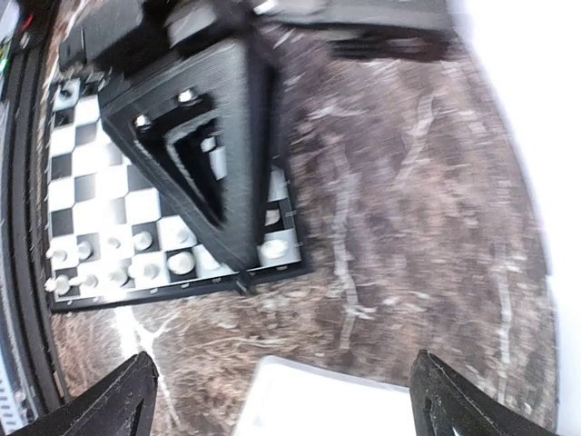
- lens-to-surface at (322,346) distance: 308 millimetres
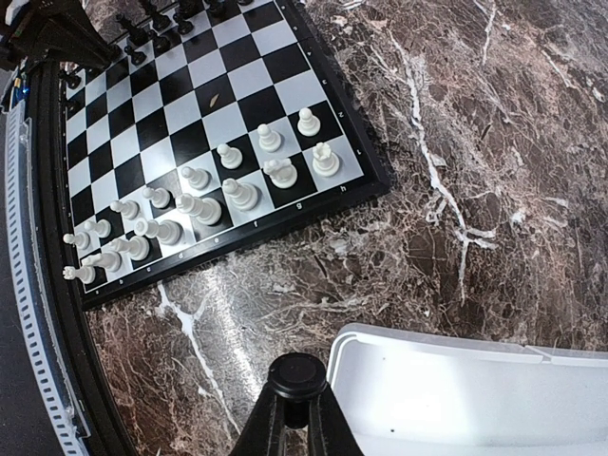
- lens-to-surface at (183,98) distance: 251 millimetres
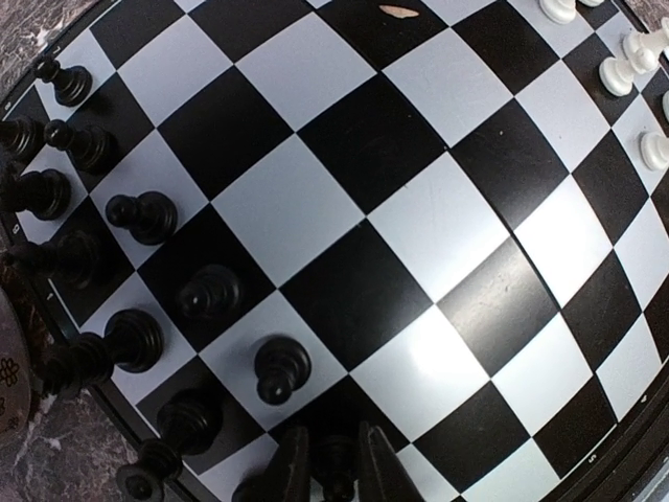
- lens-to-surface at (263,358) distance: 93 millimetres
